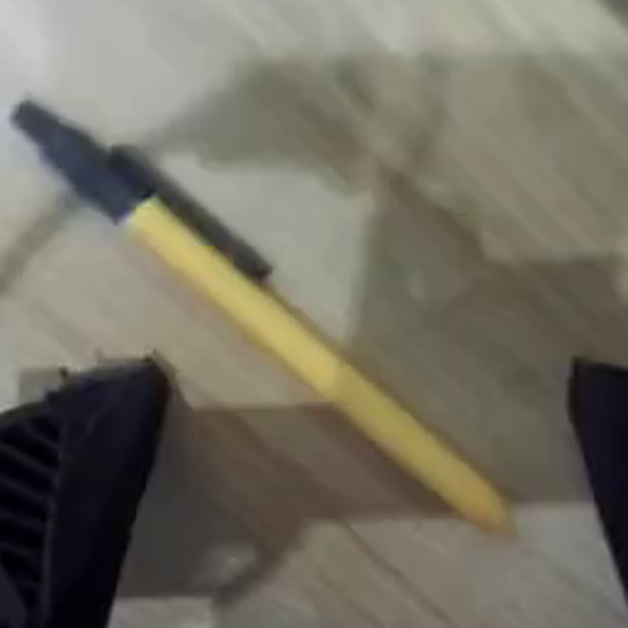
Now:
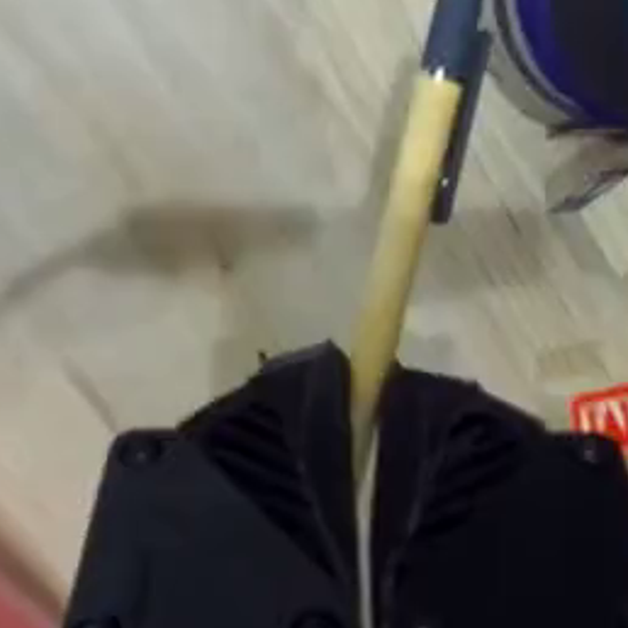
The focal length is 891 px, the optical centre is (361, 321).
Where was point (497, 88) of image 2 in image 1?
[625, 27]
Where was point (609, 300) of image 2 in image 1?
out of view
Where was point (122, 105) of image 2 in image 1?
[30, 227]
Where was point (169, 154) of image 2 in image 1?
[116, 282]
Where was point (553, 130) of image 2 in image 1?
out of view
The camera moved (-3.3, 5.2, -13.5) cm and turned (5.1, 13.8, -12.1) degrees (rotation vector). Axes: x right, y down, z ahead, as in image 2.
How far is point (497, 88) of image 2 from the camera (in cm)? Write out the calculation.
In image 1: (625, 27)
Lens distortion: small
Corrected for the turn = (625, 27) rotated by (-5.1, -13.8, 12.1) degrees = (444, 159)
Shift in y = 159 − 88 = 71 px
Pixels from centre = 159 − 321 = -162 px
Depth = (focal length × move down − pixels from centre × move ahead) ÷ shift = (891 × 5.2 − (-162) × (-13.5)) ÷ 71 = (4633.2 − 2187) ÷ 71 = 2446.2 ÷ 71 = 34.5 cm
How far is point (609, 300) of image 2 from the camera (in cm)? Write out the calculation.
In image 1: out of view, so can't triangulate
Depth by eye ≈ 36.7 cm
